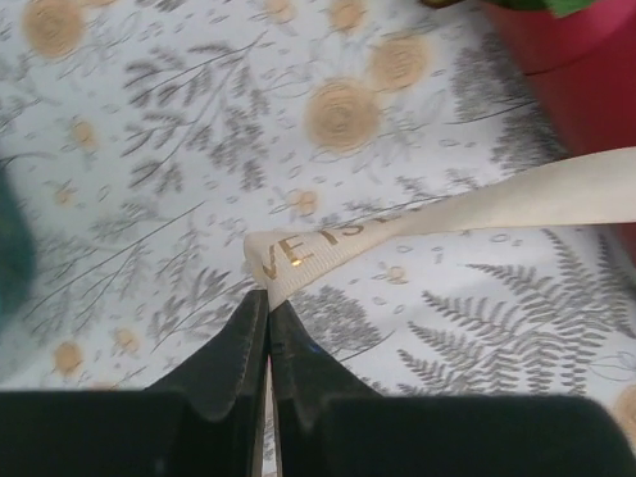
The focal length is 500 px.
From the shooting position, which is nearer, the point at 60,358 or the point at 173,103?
the point at 173,103

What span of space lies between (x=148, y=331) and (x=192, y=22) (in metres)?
0.188

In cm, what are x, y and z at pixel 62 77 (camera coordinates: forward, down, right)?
(29.1, -9.8, -15.5)

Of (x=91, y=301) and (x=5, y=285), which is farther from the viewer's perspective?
(x=91, y=301)

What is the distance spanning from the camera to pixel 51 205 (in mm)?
304

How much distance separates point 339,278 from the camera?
0.294 metres

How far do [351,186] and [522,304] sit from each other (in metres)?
0.114

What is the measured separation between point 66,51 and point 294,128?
14.7 centimetres

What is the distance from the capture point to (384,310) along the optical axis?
0.294 meters

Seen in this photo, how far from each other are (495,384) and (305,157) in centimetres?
16.9

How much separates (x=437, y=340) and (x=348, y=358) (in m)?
0.053

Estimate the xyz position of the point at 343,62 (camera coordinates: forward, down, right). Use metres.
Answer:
(0.277, -0.096, 0.013)

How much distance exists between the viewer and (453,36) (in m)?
0.269

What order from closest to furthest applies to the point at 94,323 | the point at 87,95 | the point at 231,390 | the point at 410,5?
1. the point at 231,390
2. the point at 410,5
3. the point at 87,95
4. the point at 94,323

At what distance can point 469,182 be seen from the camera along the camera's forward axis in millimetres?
280

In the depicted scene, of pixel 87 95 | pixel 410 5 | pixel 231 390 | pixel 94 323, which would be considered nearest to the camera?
pixel 231 390

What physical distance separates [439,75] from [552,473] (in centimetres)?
26.7

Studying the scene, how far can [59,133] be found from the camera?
0.974 ft

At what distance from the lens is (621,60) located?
0.191 meters

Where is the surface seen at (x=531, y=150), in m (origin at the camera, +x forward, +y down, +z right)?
(0.274, -0.046, 0.112)

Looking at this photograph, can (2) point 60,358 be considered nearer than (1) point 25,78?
No

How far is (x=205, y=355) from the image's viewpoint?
3.65 inches

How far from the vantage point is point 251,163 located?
0.948 ft
